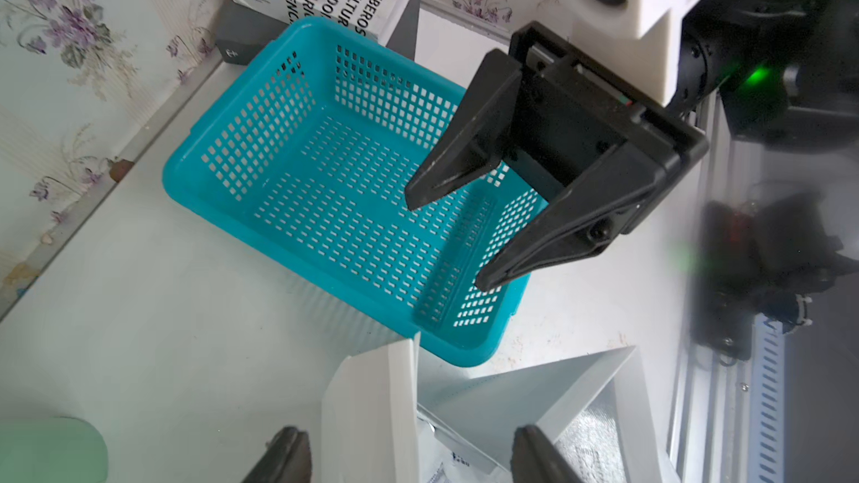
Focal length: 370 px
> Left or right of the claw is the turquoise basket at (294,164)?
left
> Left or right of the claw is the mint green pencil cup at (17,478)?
left
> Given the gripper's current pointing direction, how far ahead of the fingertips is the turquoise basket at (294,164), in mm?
410 millimeters
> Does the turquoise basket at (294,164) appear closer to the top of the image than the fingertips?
yes
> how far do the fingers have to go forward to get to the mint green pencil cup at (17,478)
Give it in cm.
9.9 centimeters
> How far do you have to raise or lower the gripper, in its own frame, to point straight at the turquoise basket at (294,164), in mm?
down by 57 millimeters
